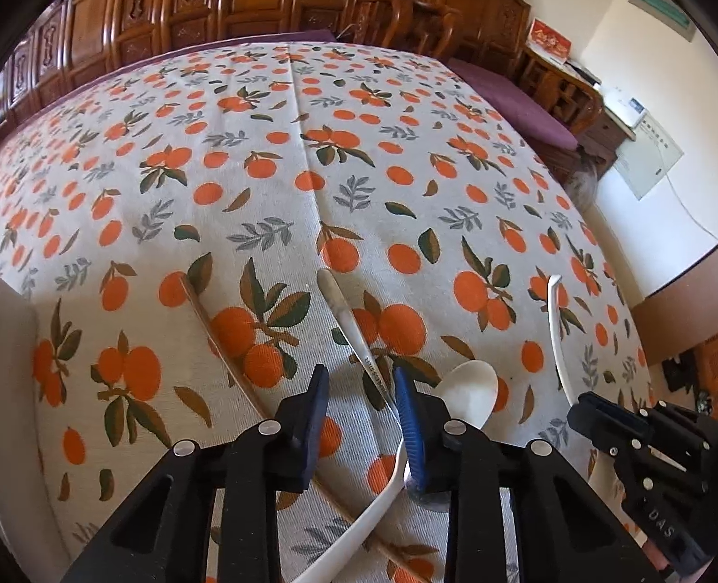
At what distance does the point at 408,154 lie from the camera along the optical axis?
0.222 metres

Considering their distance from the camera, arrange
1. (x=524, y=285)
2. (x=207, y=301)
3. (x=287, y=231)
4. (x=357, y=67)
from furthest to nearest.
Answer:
(x=357, y=67) → (x=524, y=285) → (x=287, y=231) → (x=207, y=301)

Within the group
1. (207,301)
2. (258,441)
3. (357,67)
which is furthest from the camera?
(357,67)

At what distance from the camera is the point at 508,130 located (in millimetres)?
315

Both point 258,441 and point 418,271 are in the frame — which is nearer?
point 258,441

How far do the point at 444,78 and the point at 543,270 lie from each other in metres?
0.376

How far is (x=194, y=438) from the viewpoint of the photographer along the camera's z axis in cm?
10.3

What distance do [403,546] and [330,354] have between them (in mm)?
104

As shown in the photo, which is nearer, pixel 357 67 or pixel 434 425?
pixel 434 425

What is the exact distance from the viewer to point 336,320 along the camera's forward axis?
0.143 m

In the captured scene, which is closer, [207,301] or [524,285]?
[207,301]

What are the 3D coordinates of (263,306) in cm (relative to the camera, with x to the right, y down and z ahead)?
(-4.8, 0.7, 13.9)

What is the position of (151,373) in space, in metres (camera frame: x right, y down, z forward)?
(-0.102, 0.039, 0.110)

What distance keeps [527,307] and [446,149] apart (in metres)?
0.163

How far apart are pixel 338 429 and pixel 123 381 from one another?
0.113m

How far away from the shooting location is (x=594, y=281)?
209 millimetres

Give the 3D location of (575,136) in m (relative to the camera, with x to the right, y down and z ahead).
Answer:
(0.824, -0.607, 0.754)

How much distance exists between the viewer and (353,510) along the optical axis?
10.2cm

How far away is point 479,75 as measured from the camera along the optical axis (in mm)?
744

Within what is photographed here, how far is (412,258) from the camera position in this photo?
0.171 metres

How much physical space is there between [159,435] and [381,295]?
0.136 m

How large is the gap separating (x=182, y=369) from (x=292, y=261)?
0.081 metres

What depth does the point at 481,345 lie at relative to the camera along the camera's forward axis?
153 millimetres
